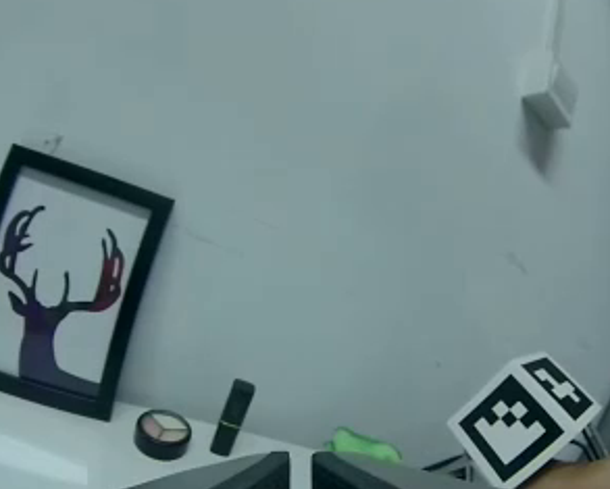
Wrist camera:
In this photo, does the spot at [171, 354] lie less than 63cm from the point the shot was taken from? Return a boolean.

True

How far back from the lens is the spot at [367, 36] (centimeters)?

32cm.

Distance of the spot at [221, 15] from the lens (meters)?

0.27m.

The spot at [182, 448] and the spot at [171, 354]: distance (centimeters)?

9cm.

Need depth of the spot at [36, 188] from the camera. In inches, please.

9in.

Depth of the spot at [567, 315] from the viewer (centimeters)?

53cm.

